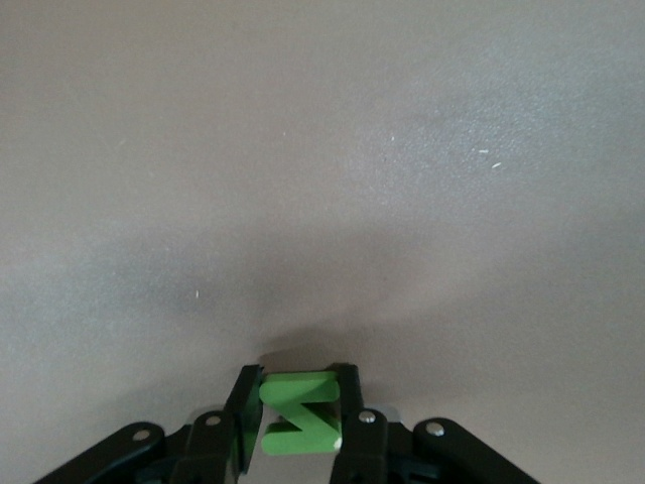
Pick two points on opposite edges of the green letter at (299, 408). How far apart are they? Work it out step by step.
True span ≈ 3.3 cm
Opposite edges: (298, 372), (302, 453)
Apparent span = √((302 − 298)² + (453 − 372)²) = 81 px
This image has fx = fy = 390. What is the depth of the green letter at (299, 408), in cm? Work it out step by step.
Distance = focal length × true span ÷ apparent span = 390 × 3.3 ÷ 81 = 15.9 cm
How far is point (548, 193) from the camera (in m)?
0.15
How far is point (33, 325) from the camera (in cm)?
16.8
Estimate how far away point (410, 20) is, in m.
0.15
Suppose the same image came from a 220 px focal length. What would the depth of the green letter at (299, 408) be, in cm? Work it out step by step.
Distance = focal length × true span ÷ apparent span = 220 × 3.3 ÷ 81 = 9.0 cm
